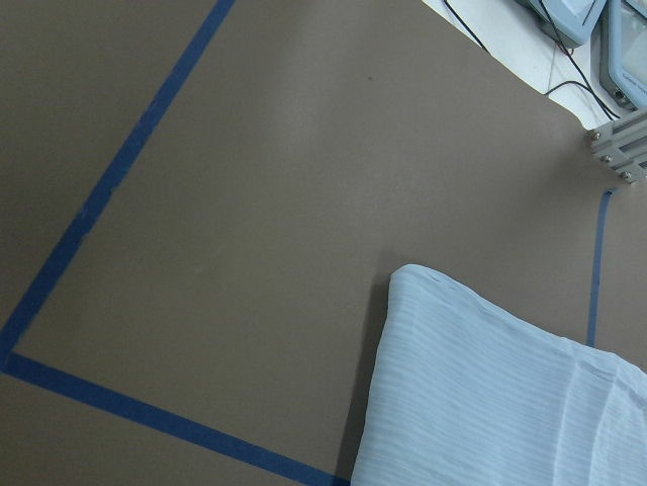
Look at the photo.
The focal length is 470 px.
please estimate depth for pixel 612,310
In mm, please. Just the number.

439

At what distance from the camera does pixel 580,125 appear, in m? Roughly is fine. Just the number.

0.49

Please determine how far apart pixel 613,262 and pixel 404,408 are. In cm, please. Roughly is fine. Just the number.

29

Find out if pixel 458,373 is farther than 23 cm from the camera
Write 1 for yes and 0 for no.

1

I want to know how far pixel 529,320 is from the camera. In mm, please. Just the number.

386

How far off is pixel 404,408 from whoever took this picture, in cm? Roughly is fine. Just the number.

31

